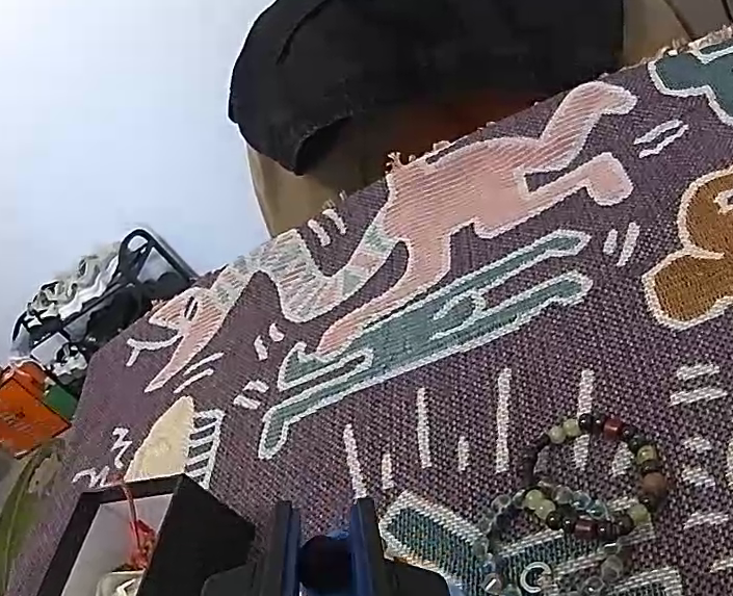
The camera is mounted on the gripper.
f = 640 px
What's the camera depth reading for the box located at <90, 569> in centimeters? Leave out the unit.
=> 34.6
From this vantage point, how far off is the surface at <535, 178> in centimeters? Leave out the unit.
=> 43.9
Is the surface at <118, 93> located more distant from the camera compared to the surface at <425, 234>? Yes or no?
=> yes
what is distance of the surface at <514, 172> to the camera
Give it in centimeters. Leave out the unit.
=> 45.6
What's the camera's distance to the surface at <348, 485> in centimeters? Leave out the unit.
=> 33.2
depth from camera for the surface at <230, 191>
Give it in centimeters. Leave out the unit.
=> 193.6
Give an estimate of the distance between the surface at <425, 234> and the box located at <90, 569>. Give it in centimeters. Leave out the unit.
=> 32.5
Camera distance of the surface at <471, 347> in centimeters? Leave out the unit.
=> 35.5
